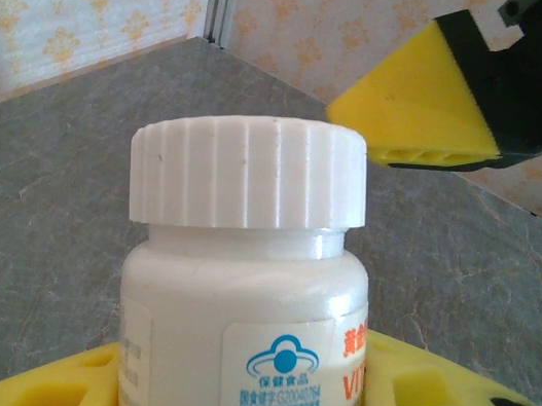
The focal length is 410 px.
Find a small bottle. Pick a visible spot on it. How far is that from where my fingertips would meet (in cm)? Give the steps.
Where the fingertips would meet: pixel (239, 353), depth ≈ 9.4 cm
Small bottle: pixel (245, 292), depth ≈ 5.3 cm
Forward = object depth - fingertip depth = 5.3 - 9.4 = -4.1 cm
Right of the fingertips ≈ 0.0 cm
Down from the fingertips ≈ -2.3 cm
Total distance = √(forward² + right² + down²) = √((-4.1)² + 0.0² + (-2.3)²) = 4.7 cm
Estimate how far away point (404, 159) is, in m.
0.155
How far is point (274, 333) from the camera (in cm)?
5.3
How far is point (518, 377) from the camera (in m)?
0.380
